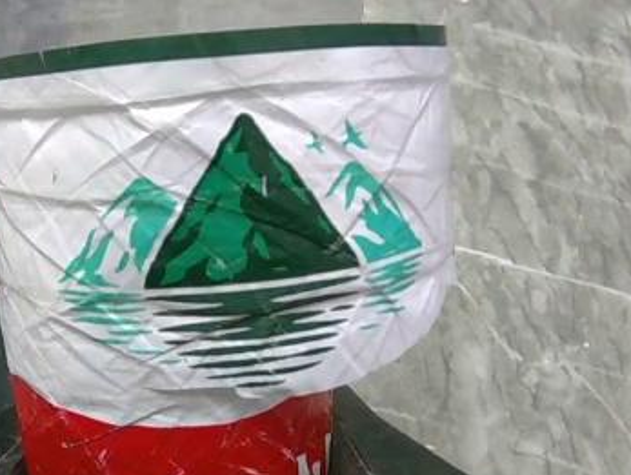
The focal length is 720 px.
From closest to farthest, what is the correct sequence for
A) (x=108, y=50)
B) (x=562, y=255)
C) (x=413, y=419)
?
(x=108, y=50) → (x=413, y=419) → (x=562, y=255)

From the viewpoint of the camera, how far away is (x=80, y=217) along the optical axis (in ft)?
0.226

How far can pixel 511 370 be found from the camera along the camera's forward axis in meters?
0.304

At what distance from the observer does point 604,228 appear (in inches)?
12.72

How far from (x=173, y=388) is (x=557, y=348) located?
263 mm

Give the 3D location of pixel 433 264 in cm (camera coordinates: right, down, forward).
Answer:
(1.3, 0.3, 8.2)

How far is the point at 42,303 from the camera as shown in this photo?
0.239ft

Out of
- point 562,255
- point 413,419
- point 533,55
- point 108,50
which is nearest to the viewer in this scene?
point 108,50

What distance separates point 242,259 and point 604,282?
27.8 cm

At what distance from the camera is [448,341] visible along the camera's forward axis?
0.306m

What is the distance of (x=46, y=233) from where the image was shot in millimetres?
70

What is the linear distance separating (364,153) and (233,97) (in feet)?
0.048

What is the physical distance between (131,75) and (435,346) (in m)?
0.256

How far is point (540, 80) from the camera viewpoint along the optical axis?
34.1 centimetres

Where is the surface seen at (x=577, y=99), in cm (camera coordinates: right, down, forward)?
(11.5, -6.1, 33.9)

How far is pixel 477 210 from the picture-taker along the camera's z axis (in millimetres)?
322

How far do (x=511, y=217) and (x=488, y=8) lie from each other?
0.102 m

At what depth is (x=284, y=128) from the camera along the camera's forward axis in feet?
0.224

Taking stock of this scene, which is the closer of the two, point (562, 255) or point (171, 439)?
point (171, 439)

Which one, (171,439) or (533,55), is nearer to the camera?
(171,439)

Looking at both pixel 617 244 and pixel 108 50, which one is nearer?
pixel 108 50

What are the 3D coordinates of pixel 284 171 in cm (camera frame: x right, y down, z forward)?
(-0.3, -0.6, 6.9)
